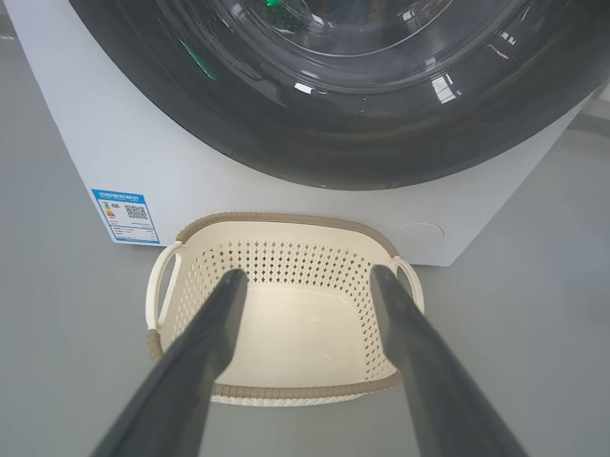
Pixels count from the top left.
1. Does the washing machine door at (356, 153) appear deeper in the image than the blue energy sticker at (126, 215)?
No
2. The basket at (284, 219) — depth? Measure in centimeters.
41.6
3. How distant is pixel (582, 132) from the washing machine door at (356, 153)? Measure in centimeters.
146.6
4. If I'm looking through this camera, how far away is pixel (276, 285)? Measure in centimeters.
48.5
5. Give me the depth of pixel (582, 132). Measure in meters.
1.207
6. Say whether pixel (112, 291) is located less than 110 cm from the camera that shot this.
Yes
